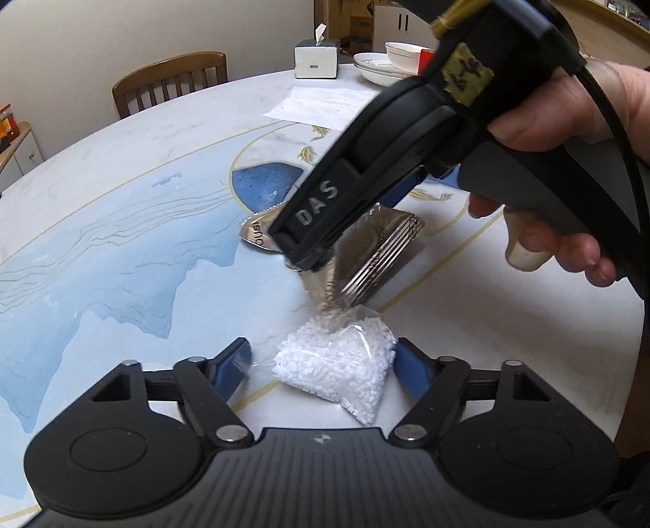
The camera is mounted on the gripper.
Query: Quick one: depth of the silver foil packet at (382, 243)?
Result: ~182mm
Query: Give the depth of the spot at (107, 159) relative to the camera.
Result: ~341mm
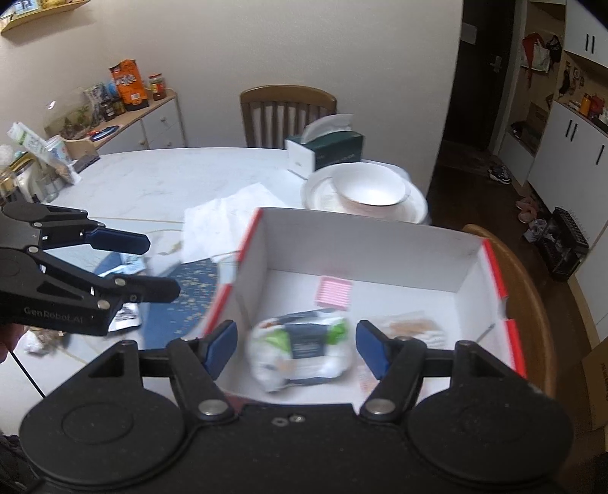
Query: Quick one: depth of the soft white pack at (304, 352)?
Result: ~277mm
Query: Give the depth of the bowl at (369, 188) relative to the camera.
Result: ~427mm
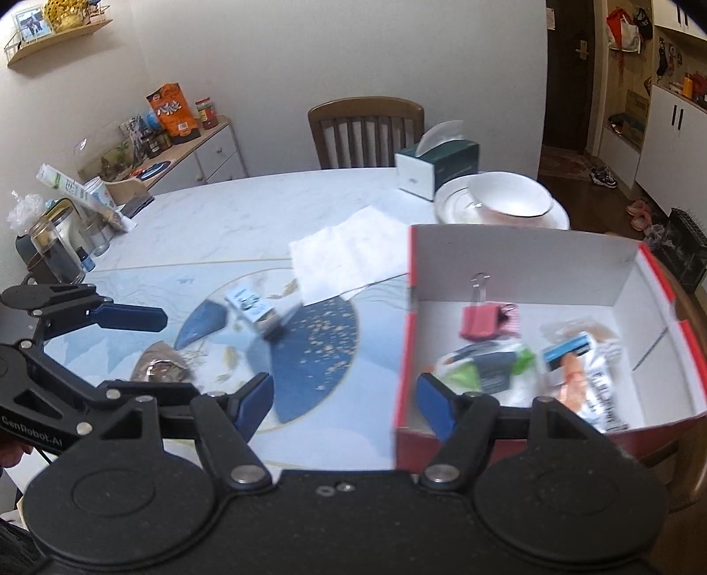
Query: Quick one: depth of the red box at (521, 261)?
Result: ~319mm
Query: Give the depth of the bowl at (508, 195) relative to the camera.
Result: ~405mm
